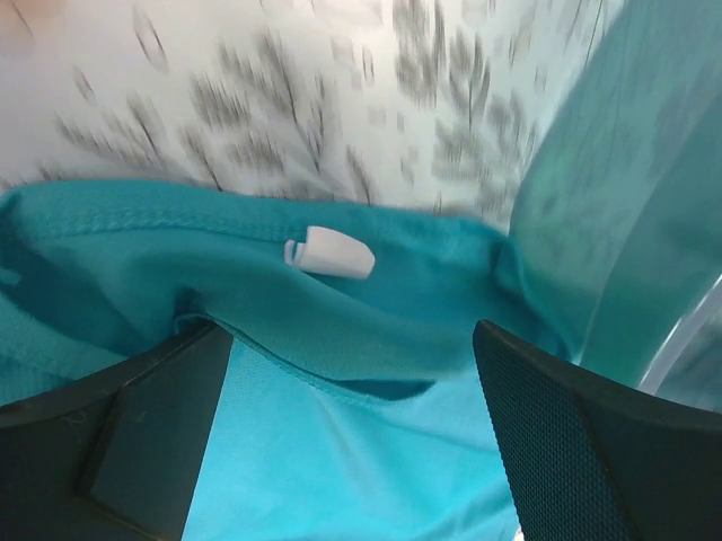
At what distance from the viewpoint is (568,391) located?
0.08 meters

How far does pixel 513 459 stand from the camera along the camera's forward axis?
0.11 metres

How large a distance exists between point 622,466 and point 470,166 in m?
0.12

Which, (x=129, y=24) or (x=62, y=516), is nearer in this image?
(x=62, y=516)

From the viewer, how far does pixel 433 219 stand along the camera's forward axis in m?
0.16

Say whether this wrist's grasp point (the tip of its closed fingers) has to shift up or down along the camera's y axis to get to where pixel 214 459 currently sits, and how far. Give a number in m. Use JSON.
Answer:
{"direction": "down", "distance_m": 0.058}

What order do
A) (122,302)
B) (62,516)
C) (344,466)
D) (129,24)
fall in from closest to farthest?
(62,516), (129,24), (122,302), (344,466)

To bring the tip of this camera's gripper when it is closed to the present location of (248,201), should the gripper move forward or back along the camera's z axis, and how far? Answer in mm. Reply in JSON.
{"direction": "back", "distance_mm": 22}

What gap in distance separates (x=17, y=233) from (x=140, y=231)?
2.7cm

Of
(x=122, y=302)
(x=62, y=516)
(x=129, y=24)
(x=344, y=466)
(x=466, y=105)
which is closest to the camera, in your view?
(x=62, y=516)

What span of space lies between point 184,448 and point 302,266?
0.205 ft

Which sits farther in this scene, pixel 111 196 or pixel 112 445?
pixel 111 196

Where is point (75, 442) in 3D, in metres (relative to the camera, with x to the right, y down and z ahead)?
(-0.043, 0.026, 0.068)

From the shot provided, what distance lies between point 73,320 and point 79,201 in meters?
0.04

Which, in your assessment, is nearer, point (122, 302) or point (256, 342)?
point (122, 302)

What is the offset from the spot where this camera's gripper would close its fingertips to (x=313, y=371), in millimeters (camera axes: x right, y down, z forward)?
(-13, 17, 10)

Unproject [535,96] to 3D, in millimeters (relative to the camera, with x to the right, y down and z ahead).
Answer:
(64, -62, 153)

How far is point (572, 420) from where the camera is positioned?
81mm

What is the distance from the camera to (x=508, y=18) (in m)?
0.13

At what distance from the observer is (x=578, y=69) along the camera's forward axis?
0.15 meters

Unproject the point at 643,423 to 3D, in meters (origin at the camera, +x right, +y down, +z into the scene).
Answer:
(0.042, 0.021, 0.063)

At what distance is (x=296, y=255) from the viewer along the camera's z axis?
14.0 cm

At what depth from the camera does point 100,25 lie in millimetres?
92

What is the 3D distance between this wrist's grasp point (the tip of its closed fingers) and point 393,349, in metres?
0.03

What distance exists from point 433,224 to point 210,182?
3.18 inches

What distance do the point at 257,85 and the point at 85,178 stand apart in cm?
4.9

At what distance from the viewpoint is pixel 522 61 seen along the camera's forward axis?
143 millimetres
